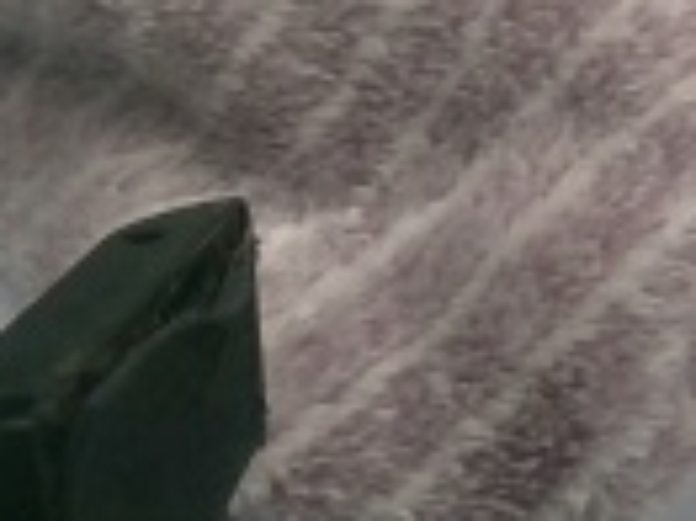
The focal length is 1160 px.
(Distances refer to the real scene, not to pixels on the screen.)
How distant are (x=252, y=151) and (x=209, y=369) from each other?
7.8 centimetres

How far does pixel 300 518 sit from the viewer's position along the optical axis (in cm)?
14.6

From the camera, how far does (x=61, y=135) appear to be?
0.577ft

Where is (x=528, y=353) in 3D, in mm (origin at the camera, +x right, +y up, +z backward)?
(22, -11, -138)

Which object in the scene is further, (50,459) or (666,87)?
(666,87)

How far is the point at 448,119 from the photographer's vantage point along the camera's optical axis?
152 millimetres

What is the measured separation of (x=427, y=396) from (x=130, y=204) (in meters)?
0.051

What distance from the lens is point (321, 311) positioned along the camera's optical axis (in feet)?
0.494

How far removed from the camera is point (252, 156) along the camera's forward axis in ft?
0.533

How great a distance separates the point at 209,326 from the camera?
0.287ft

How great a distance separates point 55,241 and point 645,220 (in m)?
0.083

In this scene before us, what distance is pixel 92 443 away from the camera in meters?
0.073

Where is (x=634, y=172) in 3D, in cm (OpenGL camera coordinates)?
(3.5, 1.1, -13.8)

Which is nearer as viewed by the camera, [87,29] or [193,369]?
[193,369]

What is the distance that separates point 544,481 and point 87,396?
7.8 centimetres

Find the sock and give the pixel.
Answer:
(332,130)

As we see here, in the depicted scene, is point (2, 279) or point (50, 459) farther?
point (2, 279)

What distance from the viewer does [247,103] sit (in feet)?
0.519
